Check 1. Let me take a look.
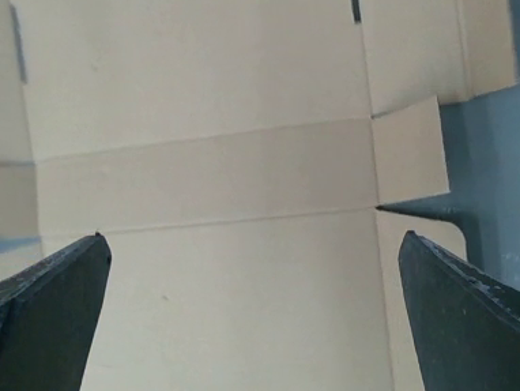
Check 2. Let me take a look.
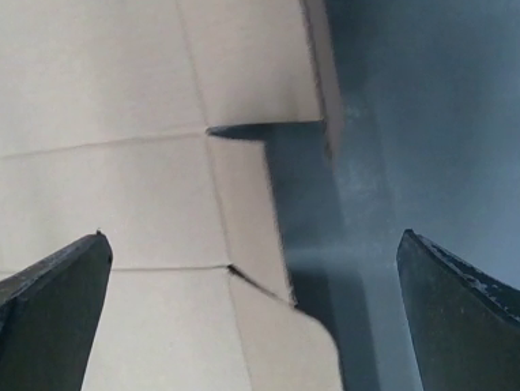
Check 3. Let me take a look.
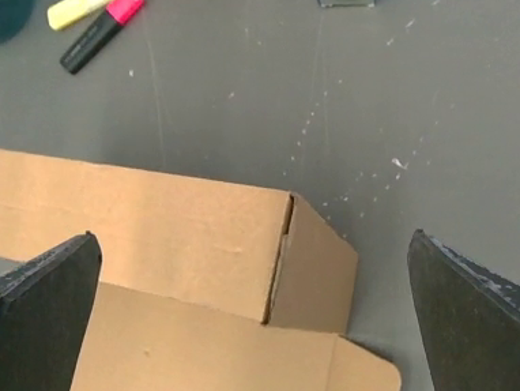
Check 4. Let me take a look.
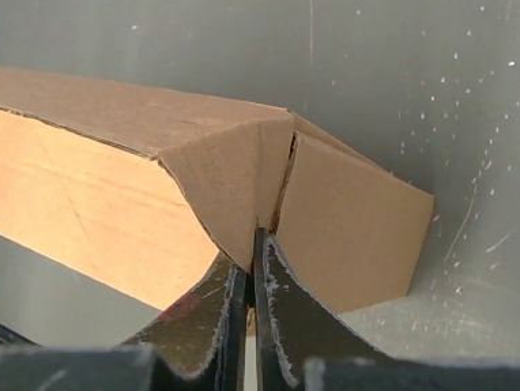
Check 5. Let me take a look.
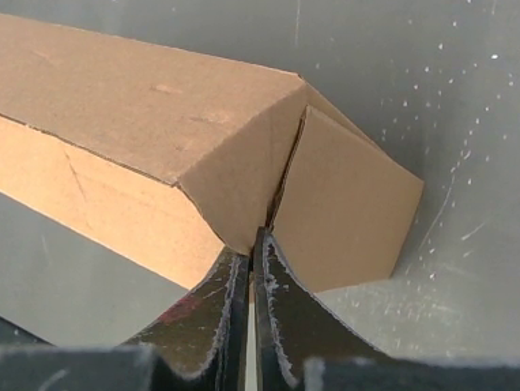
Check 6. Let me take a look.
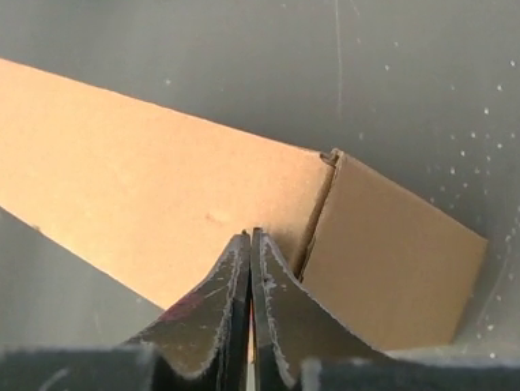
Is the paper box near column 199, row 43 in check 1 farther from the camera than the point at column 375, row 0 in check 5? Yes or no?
yes
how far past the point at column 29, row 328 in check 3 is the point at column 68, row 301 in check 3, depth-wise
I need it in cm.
2.1
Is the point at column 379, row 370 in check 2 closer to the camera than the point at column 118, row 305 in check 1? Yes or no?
yes
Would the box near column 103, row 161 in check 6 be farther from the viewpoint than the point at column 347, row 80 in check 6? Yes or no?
no
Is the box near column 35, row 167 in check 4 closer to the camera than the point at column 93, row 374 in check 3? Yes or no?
yes
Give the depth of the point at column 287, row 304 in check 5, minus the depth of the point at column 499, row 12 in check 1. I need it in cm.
-20.4
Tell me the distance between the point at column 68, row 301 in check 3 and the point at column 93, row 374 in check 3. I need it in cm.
36.5
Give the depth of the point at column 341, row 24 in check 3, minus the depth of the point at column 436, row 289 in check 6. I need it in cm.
21.4
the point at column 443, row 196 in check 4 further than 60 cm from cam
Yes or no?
no
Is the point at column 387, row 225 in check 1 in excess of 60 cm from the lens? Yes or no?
no
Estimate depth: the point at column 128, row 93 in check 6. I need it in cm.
49.0
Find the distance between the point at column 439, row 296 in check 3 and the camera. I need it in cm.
12.6
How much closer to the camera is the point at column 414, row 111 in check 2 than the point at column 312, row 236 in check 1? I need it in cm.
18.4
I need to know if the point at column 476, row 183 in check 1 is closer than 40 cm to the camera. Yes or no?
yes
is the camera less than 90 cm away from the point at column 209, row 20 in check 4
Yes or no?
yes
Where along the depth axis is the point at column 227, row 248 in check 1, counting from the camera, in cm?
39.8
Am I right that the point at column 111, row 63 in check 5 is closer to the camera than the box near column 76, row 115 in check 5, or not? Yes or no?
no
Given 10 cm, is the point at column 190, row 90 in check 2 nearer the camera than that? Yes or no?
no
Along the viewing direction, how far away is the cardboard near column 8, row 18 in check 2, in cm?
23.3
